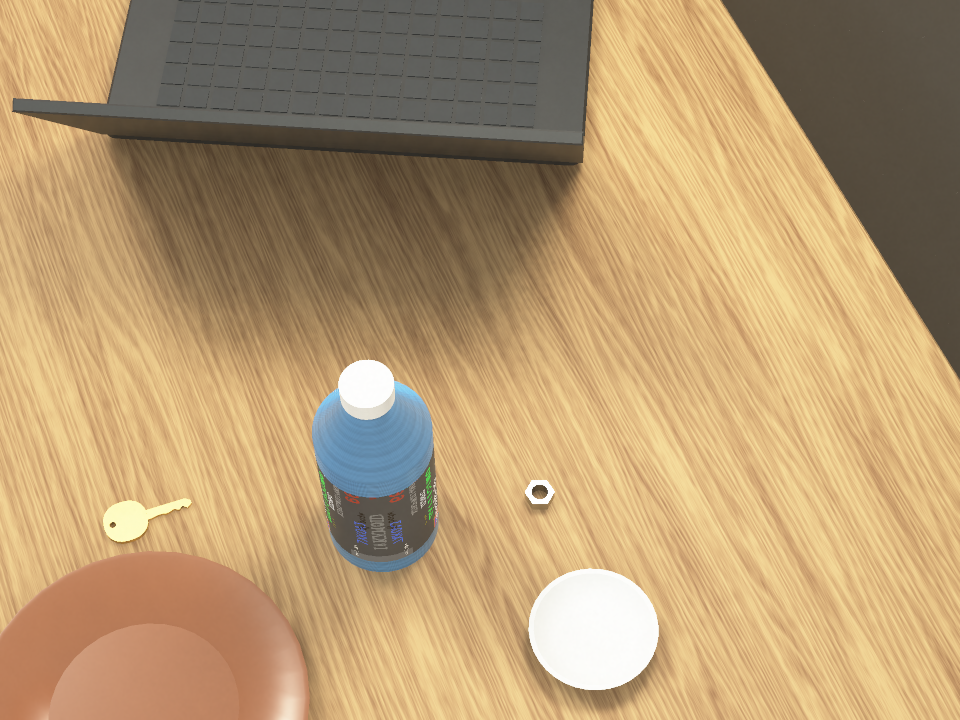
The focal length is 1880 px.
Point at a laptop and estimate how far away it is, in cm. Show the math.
Position in the image: (350, 77)
Endpoints: (118, 55), (587, 83)
Apparent span = sqrt((587 - 118)^2 + (83 - 55)^2) = 470 px
Physical span: about 33.2 cm
Distance from the camera = focal length * physical span / apparent span = 1880 * 33.2 / 470 = 132.8 cm
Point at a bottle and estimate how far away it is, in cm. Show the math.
Position in the image: (377, 469)
Endpoints: (318, 470), (434, 461)
Apparent span = sqrt((434 - 318)^2 + (470 - 461)^2) = 116 px
Physical span: about 6.6 cm
Distance from the camera = focal length * physical span / apparent span = 1880 * 6.6 / 116 = 107.0 cm
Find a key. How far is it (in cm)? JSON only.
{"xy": [135, 519], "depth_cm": 116.1}
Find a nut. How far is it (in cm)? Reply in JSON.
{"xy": [539, 487], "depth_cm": 116.8}
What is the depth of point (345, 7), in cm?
135.3
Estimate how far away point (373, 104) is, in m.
1.31
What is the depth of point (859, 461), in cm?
117.9
